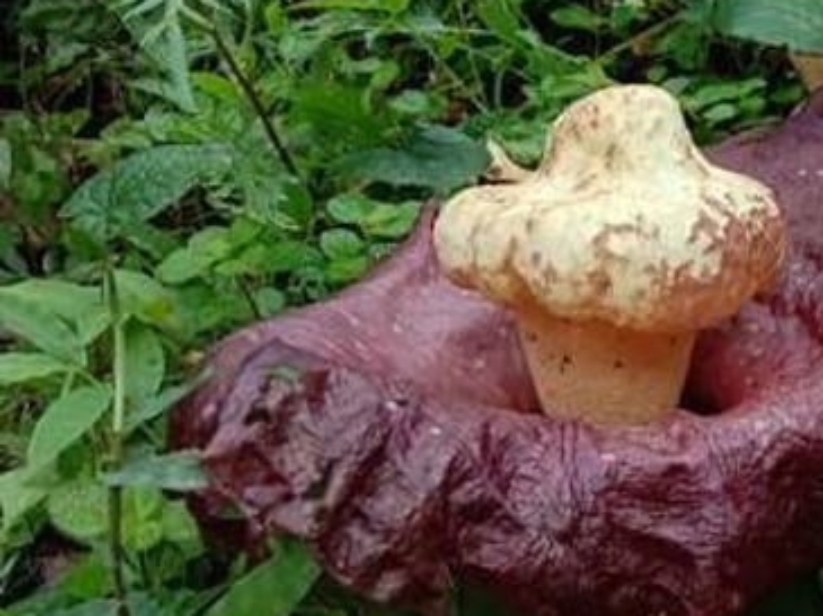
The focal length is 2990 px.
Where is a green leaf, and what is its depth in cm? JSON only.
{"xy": [143, 188], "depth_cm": 100.6}
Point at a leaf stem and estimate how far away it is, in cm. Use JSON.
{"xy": [253, 100], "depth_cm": 110.7}
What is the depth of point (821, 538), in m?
0.884
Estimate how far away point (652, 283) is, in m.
0.901
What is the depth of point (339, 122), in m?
1.120
